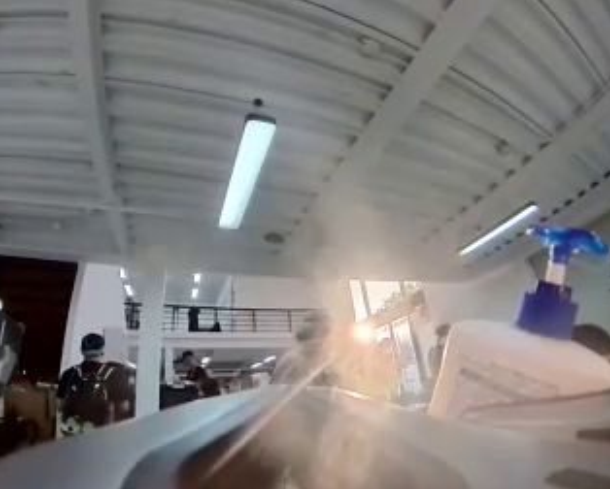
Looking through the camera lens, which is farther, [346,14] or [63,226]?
[63,226]

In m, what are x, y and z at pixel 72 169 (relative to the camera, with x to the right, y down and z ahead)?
(-1.950, -0.642, 2.022)

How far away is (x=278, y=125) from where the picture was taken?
2.01 meters

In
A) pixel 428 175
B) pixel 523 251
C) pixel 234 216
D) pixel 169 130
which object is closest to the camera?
pixel 169 130

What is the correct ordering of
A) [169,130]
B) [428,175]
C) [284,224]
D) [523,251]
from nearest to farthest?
[169,130] < [428,175] < [284,224] < [523,251]

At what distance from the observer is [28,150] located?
172.3cm

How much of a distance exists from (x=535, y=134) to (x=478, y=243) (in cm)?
155.3

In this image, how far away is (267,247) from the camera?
3.61 meters

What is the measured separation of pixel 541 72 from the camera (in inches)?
67.23

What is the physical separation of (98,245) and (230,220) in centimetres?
175.6

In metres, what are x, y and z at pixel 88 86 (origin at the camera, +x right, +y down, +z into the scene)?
(-1.213, -0.907, 1.295)

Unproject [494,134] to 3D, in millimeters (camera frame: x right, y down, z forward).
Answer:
(1680, -968, 2275)

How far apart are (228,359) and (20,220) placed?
4870 millimetres

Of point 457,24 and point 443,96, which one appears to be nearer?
point 457,24

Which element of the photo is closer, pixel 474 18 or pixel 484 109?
pixel 474 18

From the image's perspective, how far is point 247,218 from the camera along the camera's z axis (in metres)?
3.00

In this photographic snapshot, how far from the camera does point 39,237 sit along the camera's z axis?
8.437ft

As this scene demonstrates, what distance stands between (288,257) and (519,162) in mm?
2848

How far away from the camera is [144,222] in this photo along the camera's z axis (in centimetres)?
281.3

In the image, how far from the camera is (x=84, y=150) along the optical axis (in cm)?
188.5

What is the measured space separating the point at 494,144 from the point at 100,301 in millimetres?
4967

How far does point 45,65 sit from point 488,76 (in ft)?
9.62

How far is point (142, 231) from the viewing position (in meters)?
2.97
